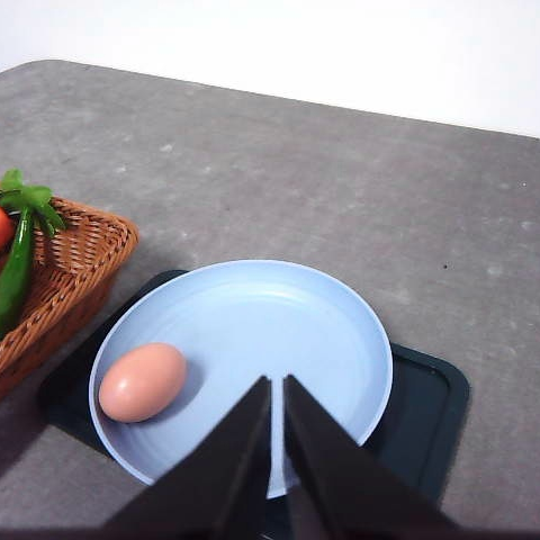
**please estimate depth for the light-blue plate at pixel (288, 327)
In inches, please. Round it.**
15 in.

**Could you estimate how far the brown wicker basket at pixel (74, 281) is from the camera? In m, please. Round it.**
0.36 m.

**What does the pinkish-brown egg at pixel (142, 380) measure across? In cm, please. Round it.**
6 cm.

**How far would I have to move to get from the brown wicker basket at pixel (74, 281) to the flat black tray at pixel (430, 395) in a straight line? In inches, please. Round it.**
10 in.

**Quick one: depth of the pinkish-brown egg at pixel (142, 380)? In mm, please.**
311 mm.

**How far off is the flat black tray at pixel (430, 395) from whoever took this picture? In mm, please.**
345 mm.

